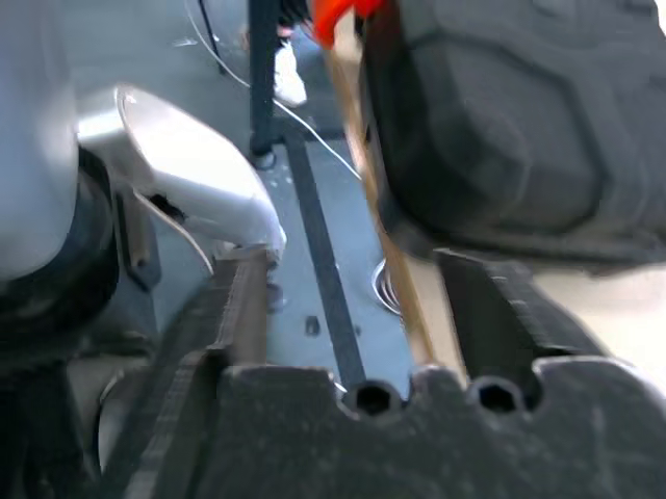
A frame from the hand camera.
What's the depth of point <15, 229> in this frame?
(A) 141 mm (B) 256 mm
(A) 141 mm
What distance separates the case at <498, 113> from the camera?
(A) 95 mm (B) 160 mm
(B) 160 mm
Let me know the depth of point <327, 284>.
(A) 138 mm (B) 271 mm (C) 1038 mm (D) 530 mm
(C) 1038 mm
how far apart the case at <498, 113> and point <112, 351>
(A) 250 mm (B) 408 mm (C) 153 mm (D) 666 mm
(A) 250 mm
